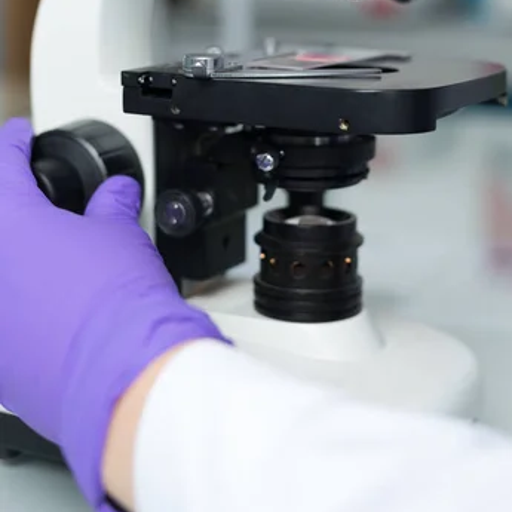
Please verify whether the lens is less than 1000 mm from the microscope stage at (318, 98). Write 1 for yes and 0 for no. Answer: 1
Say the depth of the surface at (85, 284). Give it in mm. A rough figure will do. Answer: 504 mm
What's the camera's distance to the surface at (165, 135) in mm? A rough figure will do. Answer: 627 mm
How much distance separates the camera from the surface at (79, 334) in mm? A rough figure will do. Answer: 493 mm
